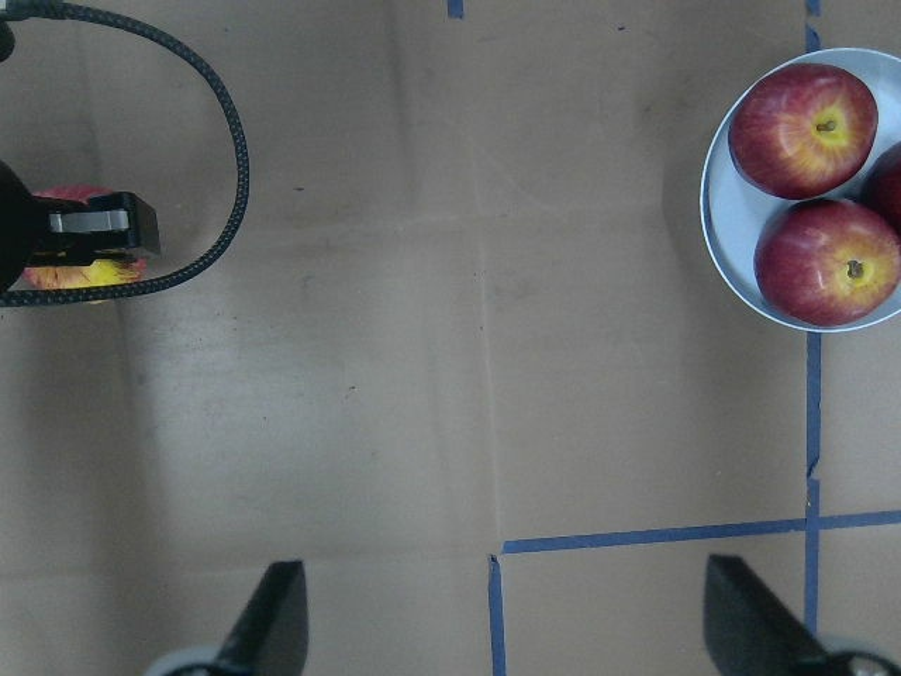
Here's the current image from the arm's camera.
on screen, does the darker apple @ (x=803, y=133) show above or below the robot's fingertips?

above

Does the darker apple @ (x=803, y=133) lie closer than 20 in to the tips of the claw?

yes

